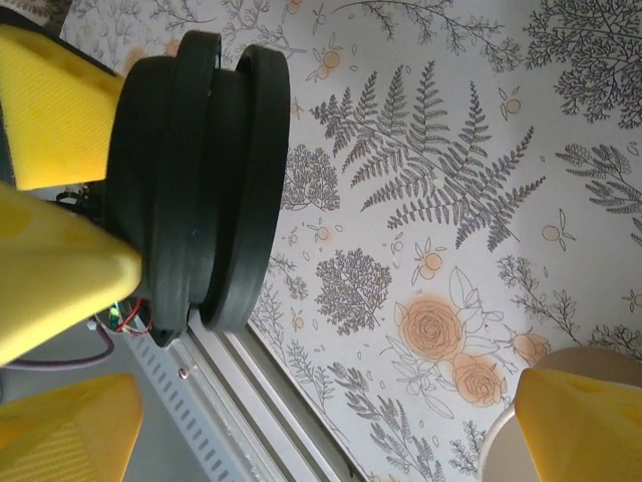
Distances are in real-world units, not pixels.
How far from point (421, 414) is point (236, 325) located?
0.642 ft

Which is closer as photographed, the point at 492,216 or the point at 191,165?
the point at 191,165

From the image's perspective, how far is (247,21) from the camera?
309 mm

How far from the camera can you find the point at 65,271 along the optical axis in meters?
0.081

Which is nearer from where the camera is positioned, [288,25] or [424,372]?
[424,372]

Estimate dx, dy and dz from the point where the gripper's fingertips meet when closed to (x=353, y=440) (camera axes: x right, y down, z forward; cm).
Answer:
(2.0, 11.0, 19.1)

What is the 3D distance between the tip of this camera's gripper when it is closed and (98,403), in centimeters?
4.9

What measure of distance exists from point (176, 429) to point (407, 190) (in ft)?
1.068

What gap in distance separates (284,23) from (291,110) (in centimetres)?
6.6

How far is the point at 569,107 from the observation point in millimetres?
205

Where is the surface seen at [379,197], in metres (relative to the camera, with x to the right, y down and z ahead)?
(0.037, -0.029, 0.262)

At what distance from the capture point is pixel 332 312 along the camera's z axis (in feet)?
0.940

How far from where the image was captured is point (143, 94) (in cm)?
9.1

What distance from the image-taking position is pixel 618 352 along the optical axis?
20.1cm

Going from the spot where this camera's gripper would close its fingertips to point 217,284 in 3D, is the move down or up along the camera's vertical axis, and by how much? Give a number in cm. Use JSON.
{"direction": "up", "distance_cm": 2.4}

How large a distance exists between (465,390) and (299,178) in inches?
7.19

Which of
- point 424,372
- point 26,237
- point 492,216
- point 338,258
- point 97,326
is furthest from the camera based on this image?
point 97,326

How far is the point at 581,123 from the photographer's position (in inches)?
7.99

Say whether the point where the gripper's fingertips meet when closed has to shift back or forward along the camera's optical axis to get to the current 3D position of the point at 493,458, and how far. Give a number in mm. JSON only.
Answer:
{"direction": "forward", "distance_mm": 56}

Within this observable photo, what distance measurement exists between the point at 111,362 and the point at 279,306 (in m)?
0.251

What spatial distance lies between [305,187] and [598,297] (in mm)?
194

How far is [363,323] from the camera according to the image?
0.901 feet

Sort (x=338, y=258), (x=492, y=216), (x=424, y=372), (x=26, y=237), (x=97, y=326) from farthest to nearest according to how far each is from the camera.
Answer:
(x=97, y=326), (x=338, y=258), (x=424, y=372), (x=492, y=216), (x=26, y=237)

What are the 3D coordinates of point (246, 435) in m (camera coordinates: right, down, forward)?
(-0.068, 0.169, 0.338)

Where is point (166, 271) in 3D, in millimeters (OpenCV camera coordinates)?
(-36, 7, 89)

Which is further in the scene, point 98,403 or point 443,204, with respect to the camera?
point 443,204

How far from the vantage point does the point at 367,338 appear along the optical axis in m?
0.273
